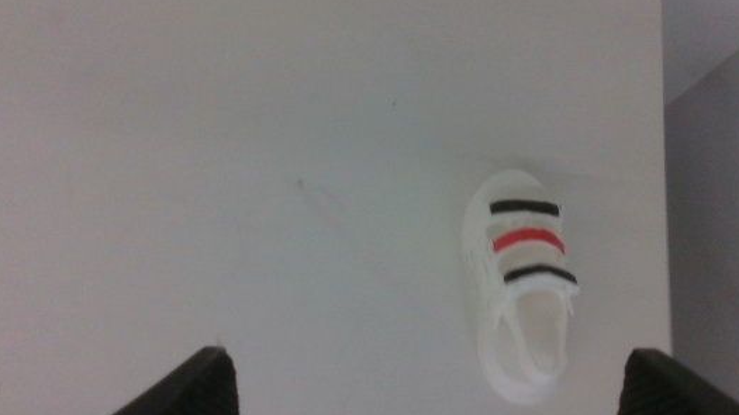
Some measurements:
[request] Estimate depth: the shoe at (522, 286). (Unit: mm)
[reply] 365
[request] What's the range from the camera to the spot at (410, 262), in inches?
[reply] 15.1
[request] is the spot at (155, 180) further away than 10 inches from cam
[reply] Yes
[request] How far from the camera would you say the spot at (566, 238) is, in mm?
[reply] 396
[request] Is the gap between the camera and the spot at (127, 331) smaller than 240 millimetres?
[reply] No
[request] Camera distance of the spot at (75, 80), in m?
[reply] 0.398
